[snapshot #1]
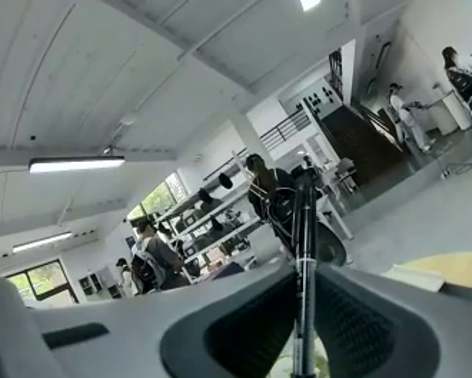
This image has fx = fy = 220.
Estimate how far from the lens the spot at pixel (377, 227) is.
About 2.57 m
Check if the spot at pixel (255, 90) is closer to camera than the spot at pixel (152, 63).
No
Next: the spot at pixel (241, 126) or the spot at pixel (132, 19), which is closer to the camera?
The spot at pixel (132, 19)
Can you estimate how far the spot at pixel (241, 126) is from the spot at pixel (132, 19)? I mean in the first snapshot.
About 2.38 m
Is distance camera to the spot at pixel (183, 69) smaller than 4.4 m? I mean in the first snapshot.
Yes
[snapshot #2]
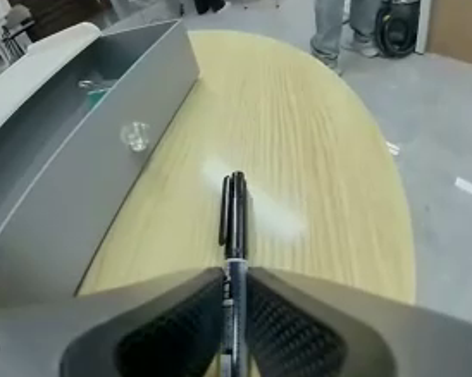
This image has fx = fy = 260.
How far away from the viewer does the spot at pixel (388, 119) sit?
About 1.05 m
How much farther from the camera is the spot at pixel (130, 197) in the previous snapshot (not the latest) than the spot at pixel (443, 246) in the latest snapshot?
4.19 m
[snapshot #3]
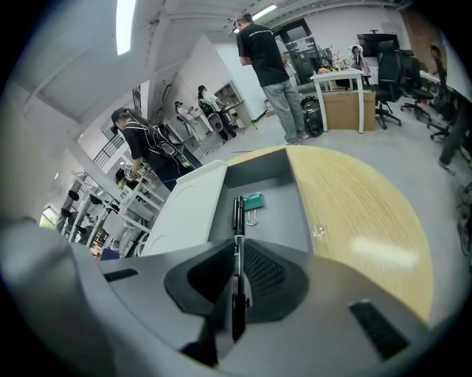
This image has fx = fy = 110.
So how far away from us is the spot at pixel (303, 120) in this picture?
About 1.20 m
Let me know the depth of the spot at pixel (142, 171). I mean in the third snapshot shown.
About 3.29 m
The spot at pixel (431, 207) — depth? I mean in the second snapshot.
About 0.79 m
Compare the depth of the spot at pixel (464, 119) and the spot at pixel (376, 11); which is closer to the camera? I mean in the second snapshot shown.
The spot at pixel (464, 119)
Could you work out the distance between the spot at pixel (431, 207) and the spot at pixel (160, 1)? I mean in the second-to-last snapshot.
About 3.49 m
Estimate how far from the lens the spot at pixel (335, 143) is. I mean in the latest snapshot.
About 1.03 m
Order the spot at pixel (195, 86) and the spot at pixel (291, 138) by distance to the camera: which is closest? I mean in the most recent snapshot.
The spot at pixel (291, 138)
